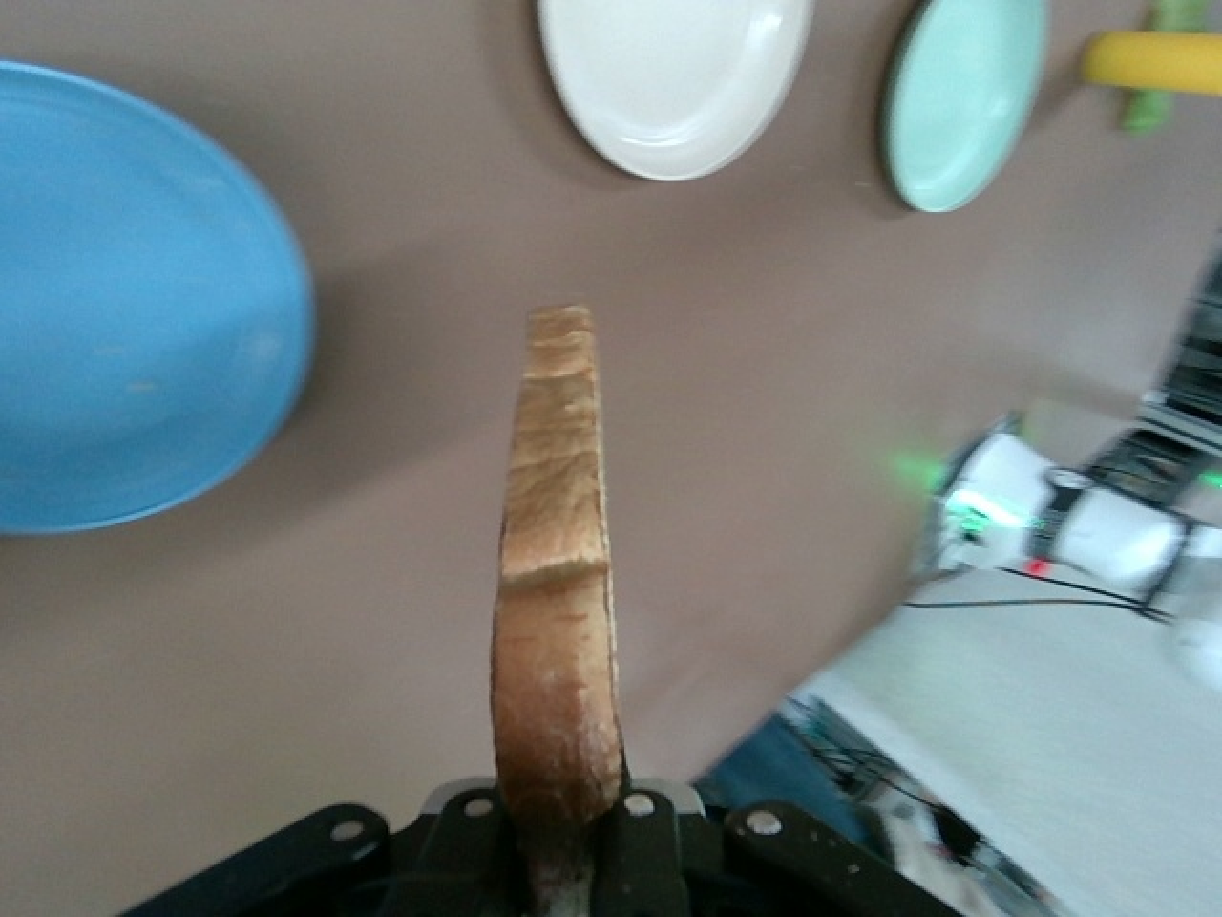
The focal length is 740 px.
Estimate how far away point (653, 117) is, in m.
0.463
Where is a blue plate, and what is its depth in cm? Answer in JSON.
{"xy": [159, 306], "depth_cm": 34.4}
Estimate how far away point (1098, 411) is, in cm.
133.8
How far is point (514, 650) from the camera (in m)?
0.110
